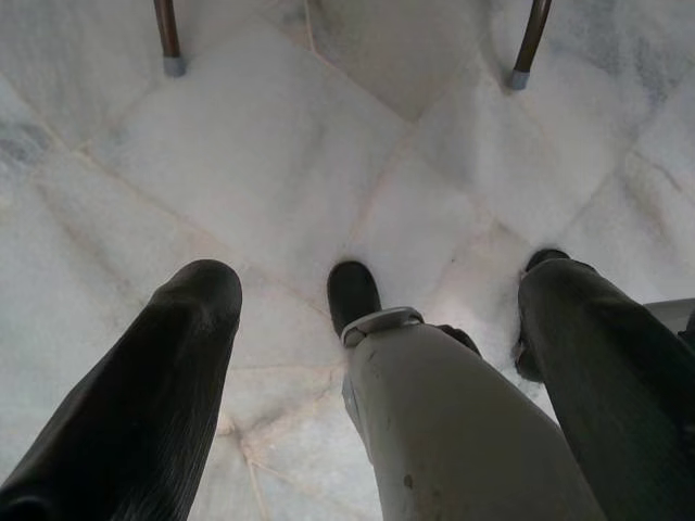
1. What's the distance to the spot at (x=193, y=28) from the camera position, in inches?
22.7 in
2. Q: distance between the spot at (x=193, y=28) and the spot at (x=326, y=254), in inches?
13.5 in
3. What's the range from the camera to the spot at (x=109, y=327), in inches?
23.6 in
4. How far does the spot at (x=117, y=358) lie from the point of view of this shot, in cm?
6.6 cm
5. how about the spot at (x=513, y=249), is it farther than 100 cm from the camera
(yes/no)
no
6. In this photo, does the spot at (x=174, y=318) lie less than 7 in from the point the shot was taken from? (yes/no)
yes
